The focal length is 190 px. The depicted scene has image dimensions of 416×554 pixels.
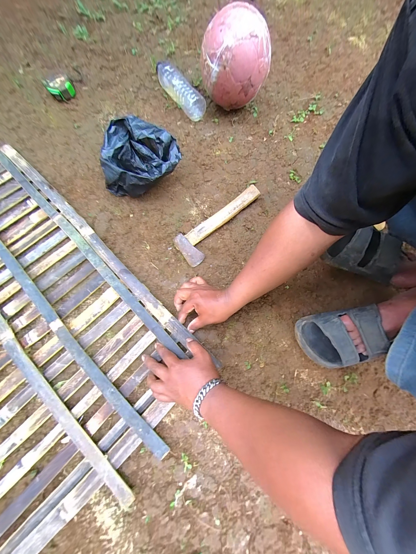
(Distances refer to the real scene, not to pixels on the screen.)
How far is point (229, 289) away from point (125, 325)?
9.90 inches

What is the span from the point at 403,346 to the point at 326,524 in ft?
1.169

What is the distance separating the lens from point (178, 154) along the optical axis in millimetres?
491

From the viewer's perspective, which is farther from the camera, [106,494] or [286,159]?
[286,159]

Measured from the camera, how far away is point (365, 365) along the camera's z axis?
0.441m

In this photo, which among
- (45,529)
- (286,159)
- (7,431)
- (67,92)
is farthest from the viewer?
(67,92)

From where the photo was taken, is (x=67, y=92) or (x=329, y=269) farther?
(x=67, y=92)

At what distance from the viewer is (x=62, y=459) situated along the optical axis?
37.1 centimetres

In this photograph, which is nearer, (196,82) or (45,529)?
(45,529)

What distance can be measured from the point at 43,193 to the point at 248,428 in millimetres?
730

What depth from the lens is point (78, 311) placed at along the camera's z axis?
1.513ft

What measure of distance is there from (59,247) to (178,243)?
0.325 meters

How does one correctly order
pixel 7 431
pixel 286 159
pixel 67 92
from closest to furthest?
pixel 7 431
pixel 286 159
pixel 67 92

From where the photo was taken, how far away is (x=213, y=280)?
486 millimetres

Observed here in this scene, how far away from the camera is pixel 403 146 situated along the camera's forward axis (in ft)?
0.570

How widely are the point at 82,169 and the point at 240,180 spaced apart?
478 millimetres

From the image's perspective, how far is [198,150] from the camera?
0.589 metres

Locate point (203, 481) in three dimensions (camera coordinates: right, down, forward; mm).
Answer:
(-9, 400, 372)

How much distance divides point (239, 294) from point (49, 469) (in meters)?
0.496

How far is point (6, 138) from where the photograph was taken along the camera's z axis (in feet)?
2.009

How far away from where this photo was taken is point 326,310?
471 mm

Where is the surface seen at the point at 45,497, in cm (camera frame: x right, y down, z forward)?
(-31.1, 42.2, 36.4)

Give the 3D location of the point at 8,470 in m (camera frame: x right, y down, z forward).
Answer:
(-0.390, 0.379, 0.373)
